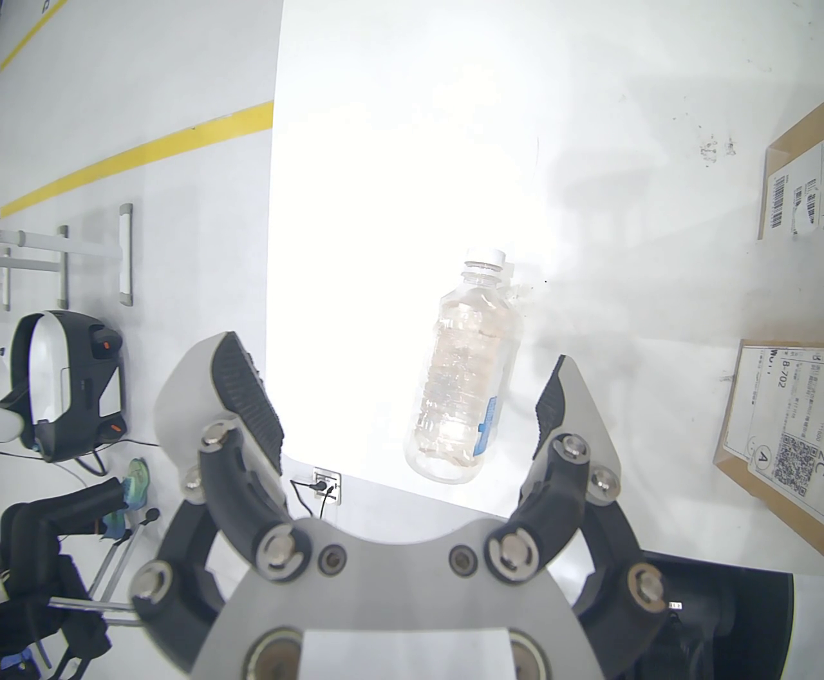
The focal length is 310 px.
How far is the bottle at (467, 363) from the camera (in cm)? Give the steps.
True size ≈ 21.5 cm
Edge pixels: (439, 481), (495, 250)
Apparent size = sqrt((495 - 439)^2 + (481 - 250)^2) = 238 px
Depth = focal length * true size / apparent size = 310 * 21.5 / 238 = 28.0 cm
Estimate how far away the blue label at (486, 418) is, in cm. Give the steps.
True size ≈ 4.7 cm
Edge pixels: (477, 454), (492, 397)
Apparent size = sqrt((492 - 477)^2 + (454 - 397)^2) = 59 px
Depth = focal length * true size / apparent size = 310 * 4.7 / 59 = 24.7 cm
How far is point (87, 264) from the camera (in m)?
1.540
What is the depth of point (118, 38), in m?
1.396
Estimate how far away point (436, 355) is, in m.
0.287
